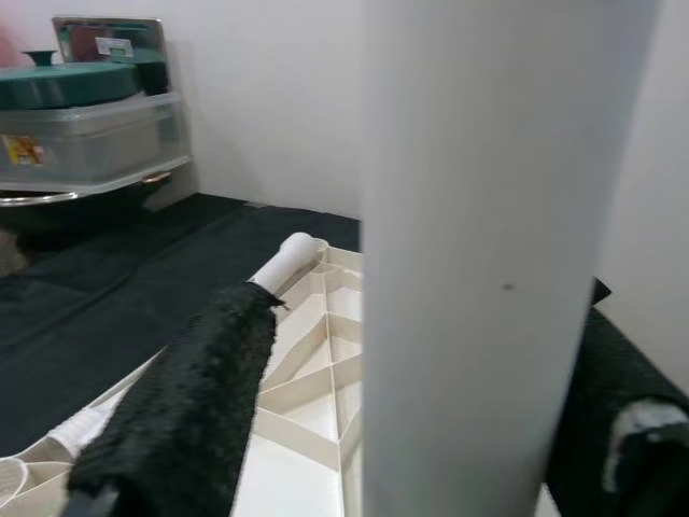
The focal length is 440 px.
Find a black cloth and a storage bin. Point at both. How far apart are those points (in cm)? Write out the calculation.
Black cloth: at (84, 315), depth ≈ 55.5 cm
Storage bin: at (72, 148), depth ≈ 68.0 cm
Difference in the image plane ≈ 26.3 cm
Depth difference = 68.0 − 55.5 = 12.5 cm
Total distance = √(difference in the image plane² + depth difference²) = √(26.3² + 12.5²) = 29.1 cm
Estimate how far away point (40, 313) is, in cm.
56.0
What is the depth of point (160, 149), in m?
0.836
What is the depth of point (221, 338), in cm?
7.5
